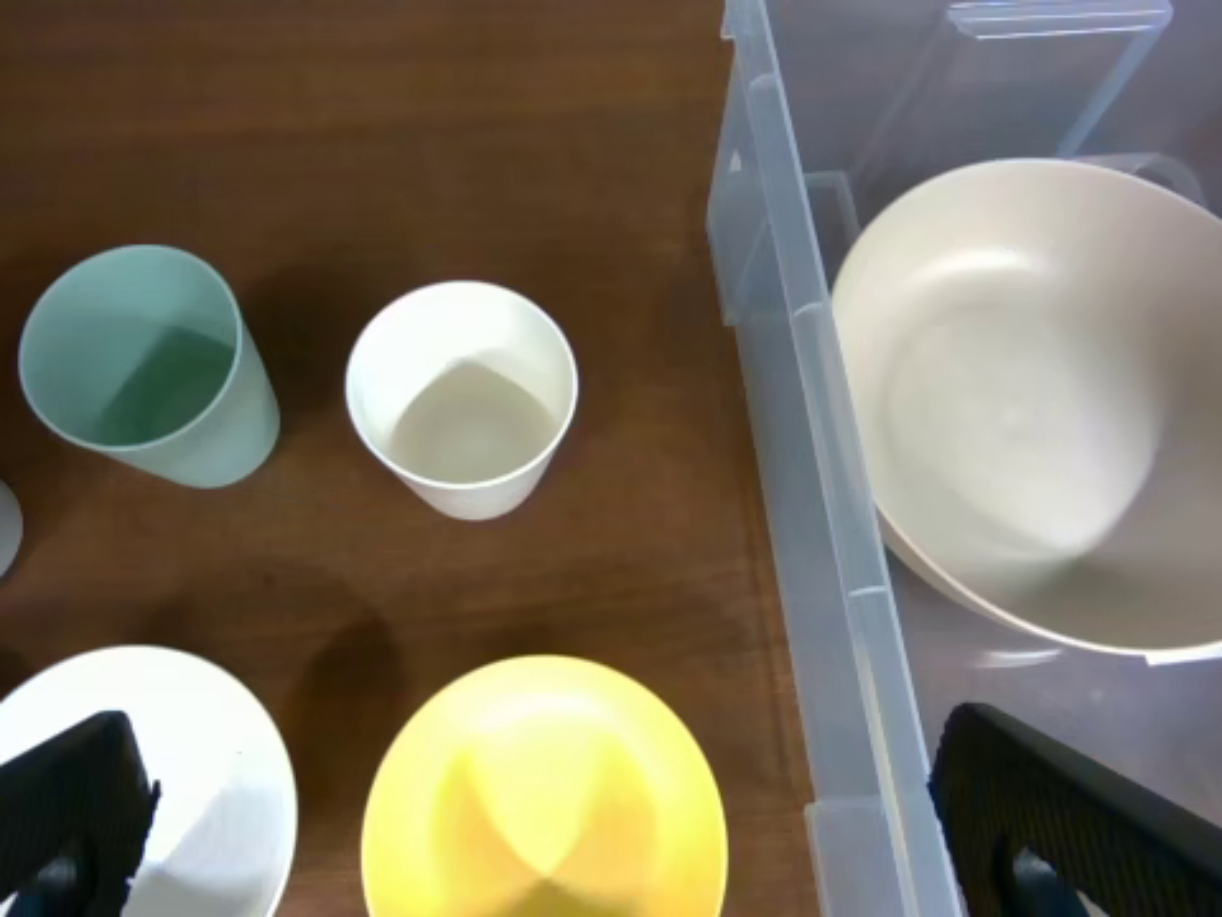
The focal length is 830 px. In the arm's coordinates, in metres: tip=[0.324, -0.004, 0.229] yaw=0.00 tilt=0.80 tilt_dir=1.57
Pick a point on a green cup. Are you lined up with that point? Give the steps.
Green cup: pixel (143, 368)
Going straight down, the gripper lands at: (543, 755)
Error right in the image: about -0.168 m
Error up in the image: about 0.149 m
Image right, in the arm's axes = (cos(yaw), sin(yaw)) = (cos(0.00), sin(0.00)) = (1.000, 0.000)
Image up, in the arm's axes = (-sin(yaw), cos(yaw)) = (0.000, 1.000)
Move = error right * image right + error up * image up = -0.168 * (1.000, 0.000) + 0.149 * (0.000, 1.000) = (-0.168, 0.149) m
New position = tip + move = (0.324, -0.004) + (-0.168, 0.149) = (0.156, 0.145) m
Distance to move = sqrt((-0.168)^2 + 0.149^2) = 0.225 m
Lined up (within 0.02 m)? 0.225 >= 0.02, so no
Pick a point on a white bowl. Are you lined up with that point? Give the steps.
White bowl: pixel (1103, 398)
Going straight down, the gripper lands at: (543, 755)
Error right in the image: about 0.249 m
Error up in the image: about 0.154 m
Image right, in the arm's axes = (cos(yaw), sin(yaw)) = (cos(0.00), sin(0.00)) = (1.000, 0.000)
Image up, in the arm's axes = (-sin(yaw), cos(yaw)) = (0.000, 1.000)
Move = error right * image right + error up * image up = 0.249 * (1.000, 0.000) + 0.154 * (0.000, 1.000) = (0.249, 0.154) m
New position = tip + move = (0.324, -0.004) + (0.249, 0.154) = (0.573, 0.150) m
Distance to move = sqrt(0.249^2 + 0.154^2) = 0.293 m
Lined up (within 0.02 m)? 0.293 >= 0.02, so no
